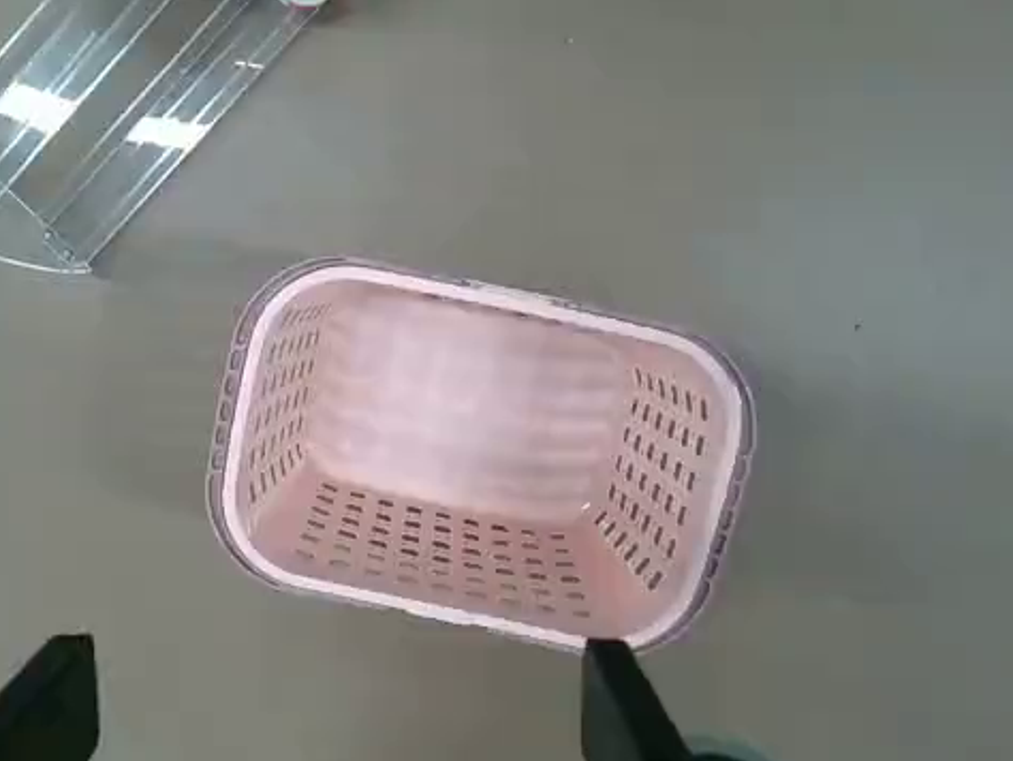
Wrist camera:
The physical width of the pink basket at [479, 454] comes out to 20 centimeters.
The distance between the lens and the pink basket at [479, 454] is 65 centimeters.
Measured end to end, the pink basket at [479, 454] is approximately 30 centimeters.
